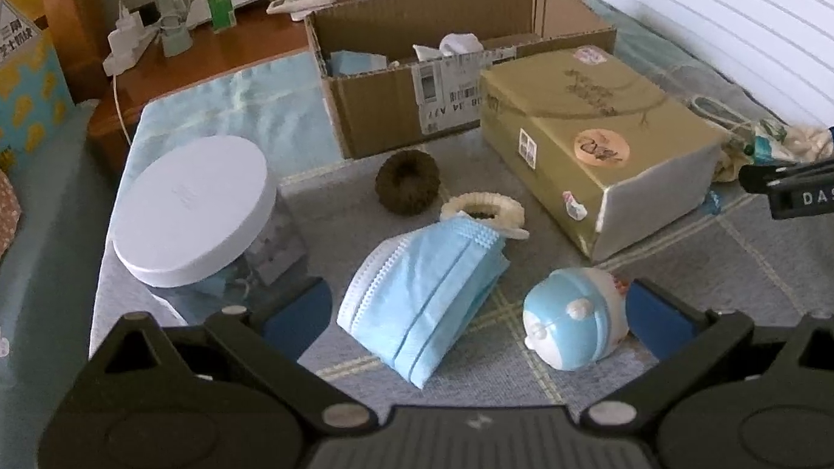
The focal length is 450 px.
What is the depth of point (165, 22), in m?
0.604
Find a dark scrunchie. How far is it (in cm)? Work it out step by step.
Location: (406, 181)
Edges: (375, 188), (439, 177)
Span in the image = √((439 - 375)² + (188 - 177)²) = 65 px
Actual span ≈ 4.1 cm
Distance from the camera = focal length × actual span / span in the image = 450 × 4.1 / 65 = 28.4 cm
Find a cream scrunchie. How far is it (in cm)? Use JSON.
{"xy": [486, 205], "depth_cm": 27.0}
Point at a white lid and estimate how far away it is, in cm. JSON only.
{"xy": [194, 205], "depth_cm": 19.0}
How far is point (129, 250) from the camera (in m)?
0.169
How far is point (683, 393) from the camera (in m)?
0.060
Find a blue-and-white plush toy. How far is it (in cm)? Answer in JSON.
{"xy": [573, 323], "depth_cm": 17.4}
